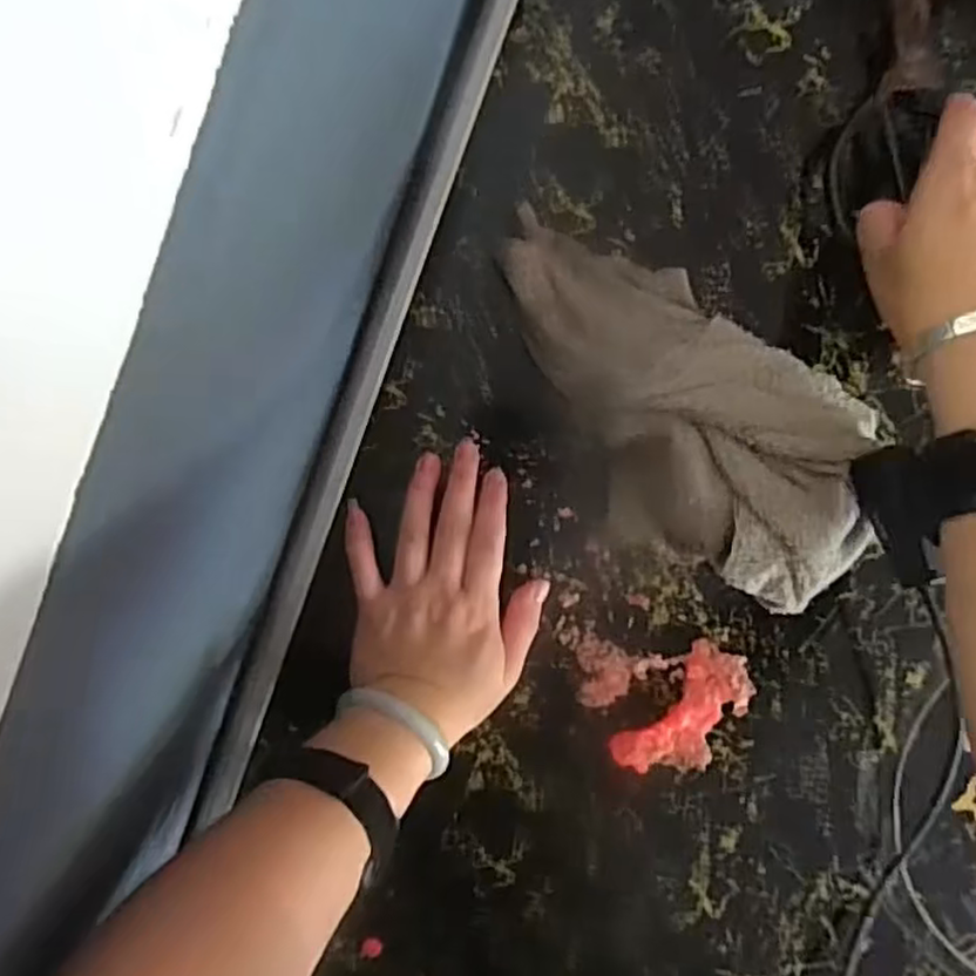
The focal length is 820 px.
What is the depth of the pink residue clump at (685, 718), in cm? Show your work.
Endpoints: (579, 693), (755, 693)
Physical size ≈ 10.2 cm
Size in the image = 755 - 579 = 176 px
Distance = focal length · physical size / size in the image = 820 · 10.2 / 176 = 47.5 cm
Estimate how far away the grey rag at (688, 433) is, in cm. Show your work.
Endpoints: (499, 260), (874, 537)
Physical size ≈ 24.8 cm
Size in the image = √((874 - 499)² + (537 - 260)²) = 466 px
Distance = focal length · physical size / size in the image = 820 · 24.8 / 466 = 43.6 cm
